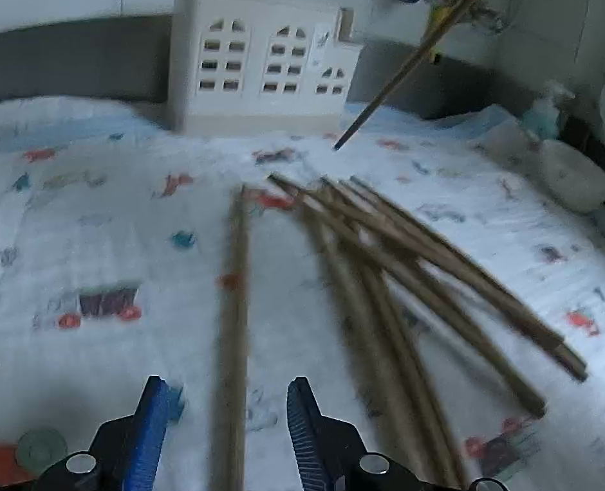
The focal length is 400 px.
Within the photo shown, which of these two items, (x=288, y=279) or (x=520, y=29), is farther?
(x=520, y=29)

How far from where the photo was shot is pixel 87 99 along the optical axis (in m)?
0.34

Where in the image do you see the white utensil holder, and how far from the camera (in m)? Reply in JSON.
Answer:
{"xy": [264, 63], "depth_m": 0.340}

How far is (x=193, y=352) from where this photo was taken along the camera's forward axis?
6.61 inches

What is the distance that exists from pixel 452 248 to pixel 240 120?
0.740 ft

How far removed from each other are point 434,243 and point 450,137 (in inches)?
13.28

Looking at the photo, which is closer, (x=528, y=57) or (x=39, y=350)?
(x=39, y=350)

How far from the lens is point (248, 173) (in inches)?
12.34

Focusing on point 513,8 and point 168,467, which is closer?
point 168,467

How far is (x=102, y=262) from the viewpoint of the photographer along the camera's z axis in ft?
0.65

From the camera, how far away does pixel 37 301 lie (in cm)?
16.6

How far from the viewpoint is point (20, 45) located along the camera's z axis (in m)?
0.29

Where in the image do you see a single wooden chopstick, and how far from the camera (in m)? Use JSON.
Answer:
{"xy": [232, 362], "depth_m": 0.169}

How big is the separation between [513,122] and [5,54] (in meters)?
0.67

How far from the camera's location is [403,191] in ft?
1.15

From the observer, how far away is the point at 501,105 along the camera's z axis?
0.65 m

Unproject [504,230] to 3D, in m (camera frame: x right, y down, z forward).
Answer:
(0.195, -0.019, 0.346)

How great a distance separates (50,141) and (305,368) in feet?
1.02

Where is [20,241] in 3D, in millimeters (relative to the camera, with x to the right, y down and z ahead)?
(-169, -6, 197)
